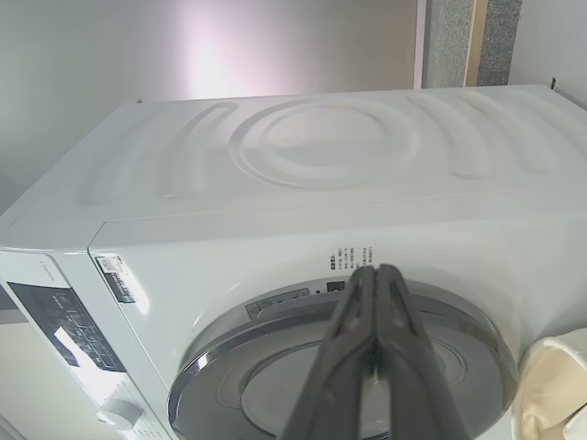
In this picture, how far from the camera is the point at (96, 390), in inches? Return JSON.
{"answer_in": 24.3}
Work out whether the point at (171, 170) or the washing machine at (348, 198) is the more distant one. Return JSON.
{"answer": "point at (171, 170)"}
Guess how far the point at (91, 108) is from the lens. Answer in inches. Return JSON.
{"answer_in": 52.2}
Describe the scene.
A white front-loading washing machine fills most of the view, turned sideways in the picture, with its round door near the bottom and its control panel at the left. A dark gripper reaches in from the bottom edge in front of the door. A pale wall or panel with a bright reflection is at the top, and a cream-coloured, fabric-like item sits at the lower right.
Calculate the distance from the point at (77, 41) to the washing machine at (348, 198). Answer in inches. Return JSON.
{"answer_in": 44.9}
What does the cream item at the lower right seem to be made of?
Soft fabric
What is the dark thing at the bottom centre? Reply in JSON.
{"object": "robot gripper"}
